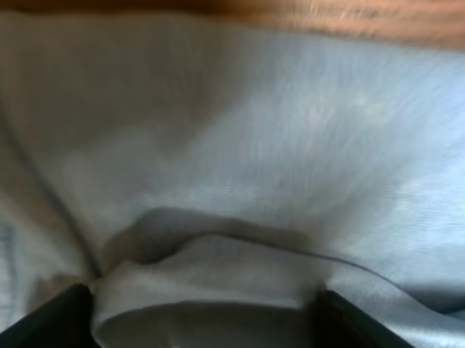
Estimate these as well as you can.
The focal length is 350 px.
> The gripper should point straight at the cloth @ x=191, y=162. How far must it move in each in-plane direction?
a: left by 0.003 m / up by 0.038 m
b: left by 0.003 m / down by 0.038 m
a
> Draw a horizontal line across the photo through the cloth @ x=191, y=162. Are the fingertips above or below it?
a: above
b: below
b
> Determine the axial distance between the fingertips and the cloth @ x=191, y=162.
0.010 m
